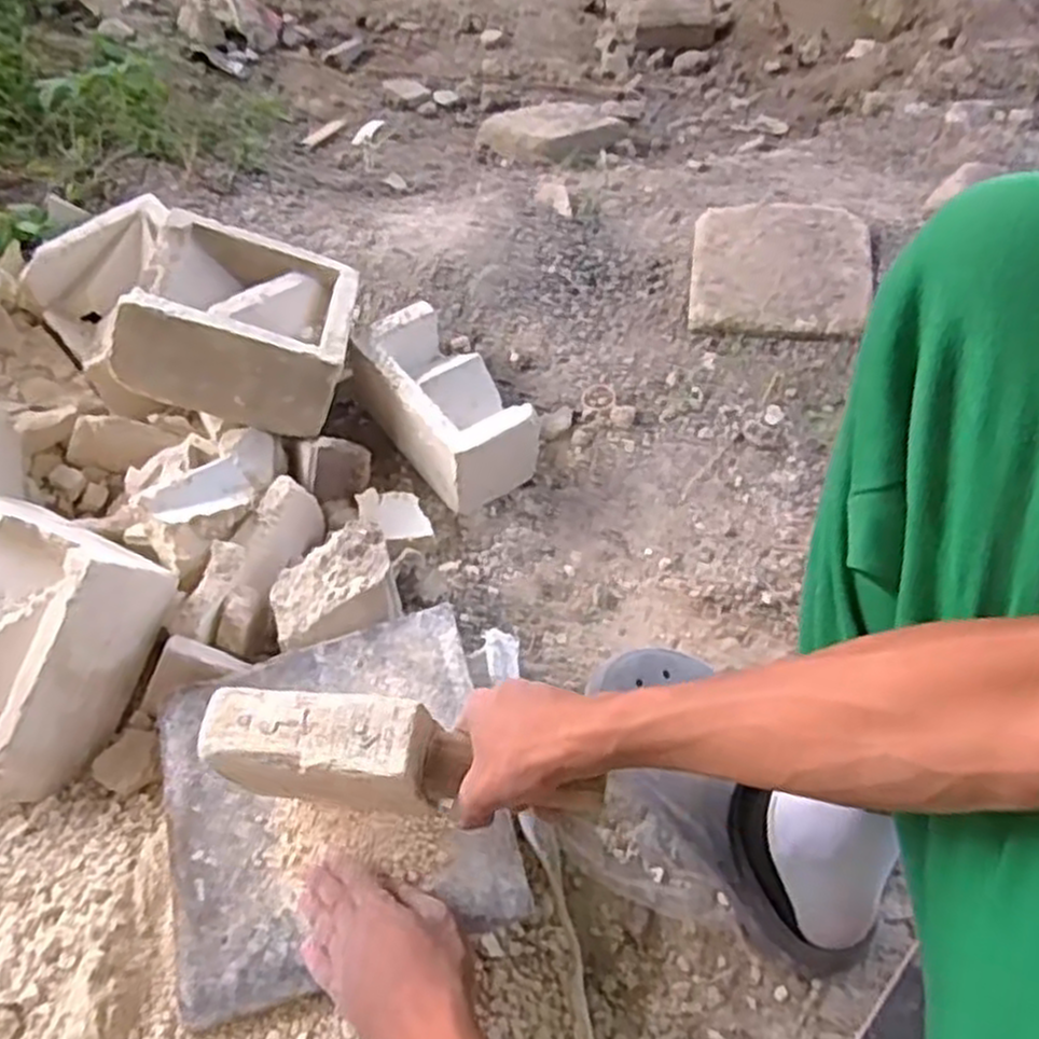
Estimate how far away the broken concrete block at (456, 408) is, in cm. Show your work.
Edge pixels: (372, 323), (517, 487)
Physical size ≈ 22.8 cm
Apparent size = √((517 − 372)² + (487 − 323)²) = 219 px
Focal length ≈ 860 px
Distance from the camera = focal length × physical size ÷ apparent size = 860 × 22.8 ÷ 219 = 89.5 cm
